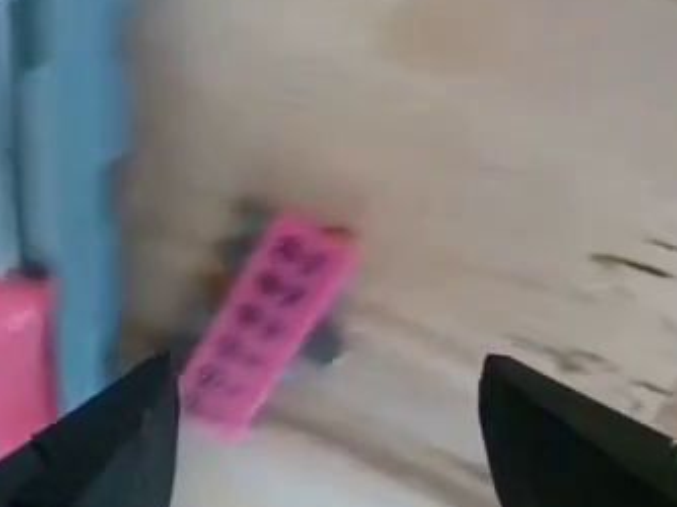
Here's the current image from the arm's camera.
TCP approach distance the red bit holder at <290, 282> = 0.028 m
